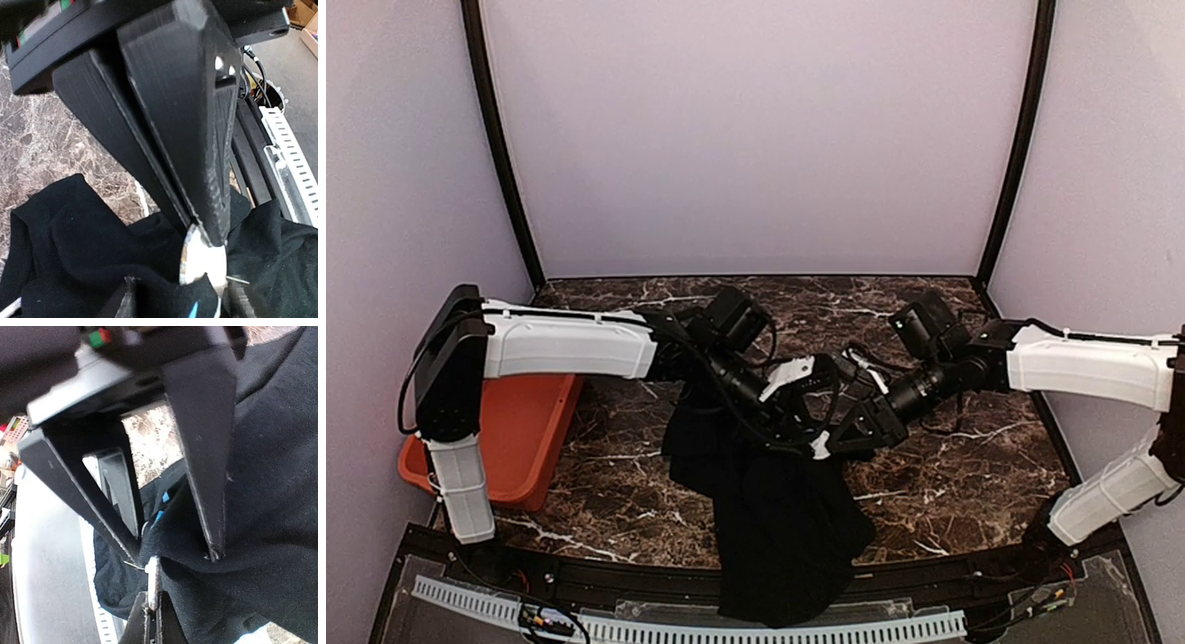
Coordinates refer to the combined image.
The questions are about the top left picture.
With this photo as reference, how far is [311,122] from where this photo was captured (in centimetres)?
36.0

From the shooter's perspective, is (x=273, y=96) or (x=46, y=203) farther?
(x=273, y=96)

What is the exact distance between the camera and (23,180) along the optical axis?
23.9 cm

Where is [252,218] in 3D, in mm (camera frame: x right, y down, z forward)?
(97, 63, 239)

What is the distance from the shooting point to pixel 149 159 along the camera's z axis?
0.070 meters

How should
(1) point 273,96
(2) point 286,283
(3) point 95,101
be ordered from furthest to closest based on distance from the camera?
1. (1) point 273,96
2. (2) point 286,283
3. (3) point 95,101

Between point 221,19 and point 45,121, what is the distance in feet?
0.873

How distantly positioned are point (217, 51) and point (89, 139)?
23.8 cm

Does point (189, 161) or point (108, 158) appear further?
point (108, 158)

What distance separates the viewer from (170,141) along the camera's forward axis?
0.064 m

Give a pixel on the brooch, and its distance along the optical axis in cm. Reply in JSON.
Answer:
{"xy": [196, 259], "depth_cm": 7.8}

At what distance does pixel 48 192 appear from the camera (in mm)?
212

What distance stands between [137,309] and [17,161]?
0.754ft

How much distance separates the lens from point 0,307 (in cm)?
15.7

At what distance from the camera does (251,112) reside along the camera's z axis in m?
0.342

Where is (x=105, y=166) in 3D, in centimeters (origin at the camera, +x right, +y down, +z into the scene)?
(-5.8, 0.8, 26.3)

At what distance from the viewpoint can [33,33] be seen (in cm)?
6.5
